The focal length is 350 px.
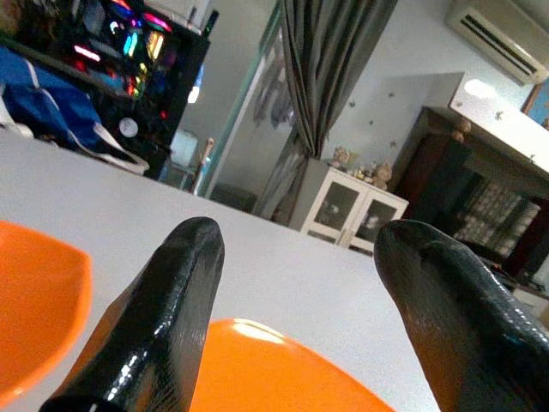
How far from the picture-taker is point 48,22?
1.020m

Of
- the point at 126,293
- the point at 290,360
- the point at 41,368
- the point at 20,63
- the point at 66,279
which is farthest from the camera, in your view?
the point at 20,63

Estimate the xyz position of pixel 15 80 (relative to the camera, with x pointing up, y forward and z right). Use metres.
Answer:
(0.255, 0.689, -0.521)

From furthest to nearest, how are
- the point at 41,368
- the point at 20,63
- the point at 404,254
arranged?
1. the point at 20,63
2. the point at 41,368
3. the point at 404,254

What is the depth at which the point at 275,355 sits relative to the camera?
0.982 feet

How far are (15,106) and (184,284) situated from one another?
850 millimetres

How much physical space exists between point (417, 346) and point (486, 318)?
2.7 centimetres

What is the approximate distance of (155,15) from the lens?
102.7 cm

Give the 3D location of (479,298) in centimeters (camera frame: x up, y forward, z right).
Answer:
(-1.6, 6.3, 3.7)

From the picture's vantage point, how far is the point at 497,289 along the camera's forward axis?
6.4 cm

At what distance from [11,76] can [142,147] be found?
321 mm

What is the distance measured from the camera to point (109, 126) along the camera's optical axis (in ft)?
2.962

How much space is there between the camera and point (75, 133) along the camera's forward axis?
0.796 meters

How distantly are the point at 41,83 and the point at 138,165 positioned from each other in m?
0.249

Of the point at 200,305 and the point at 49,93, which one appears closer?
the point at 200,305

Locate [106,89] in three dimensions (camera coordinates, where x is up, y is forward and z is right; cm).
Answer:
(31.0, 91.0, -44.8)

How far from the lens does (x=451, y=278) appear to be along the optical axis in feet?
0.226

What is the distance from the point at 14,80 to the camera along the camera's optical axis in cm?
68.7

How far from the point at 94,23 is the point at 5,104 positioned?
50.6 cm

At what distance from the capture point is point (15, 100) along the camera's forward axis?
702 mm

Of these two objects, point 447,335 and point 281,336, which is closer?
point 447,335

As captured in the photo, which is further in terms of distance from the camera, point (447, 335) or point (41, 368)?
point (41, 368)
